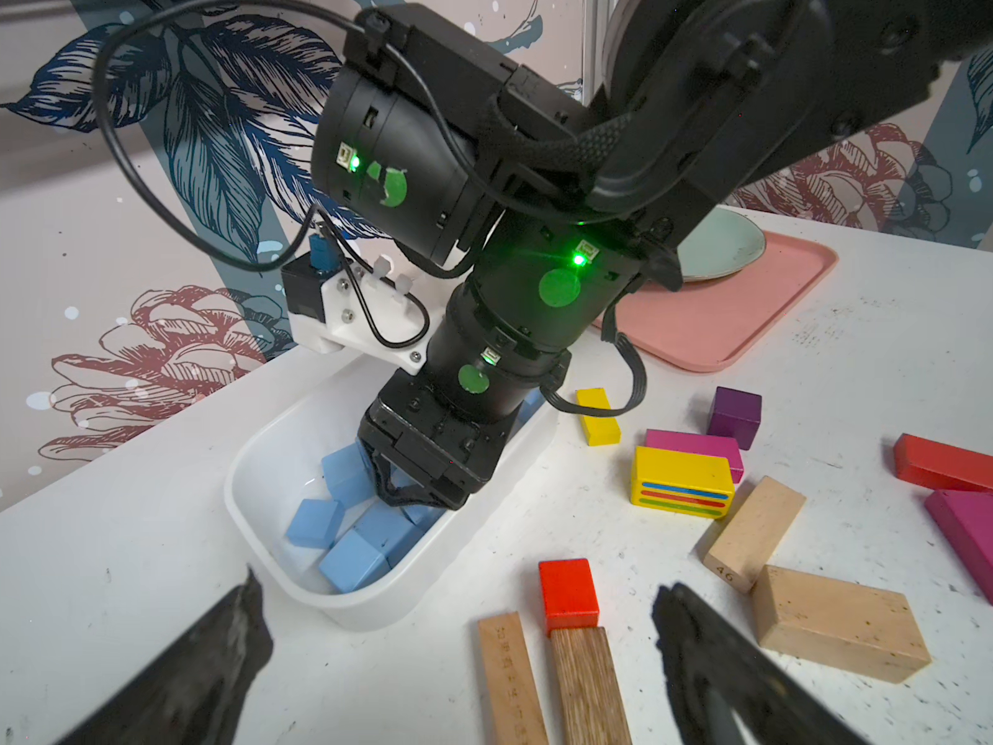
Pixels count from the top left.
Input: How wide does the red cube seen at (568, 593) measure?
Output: Somewhere near 3 centimetres.
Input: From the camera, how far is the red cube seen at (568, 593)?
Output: Around 23 centimetres.
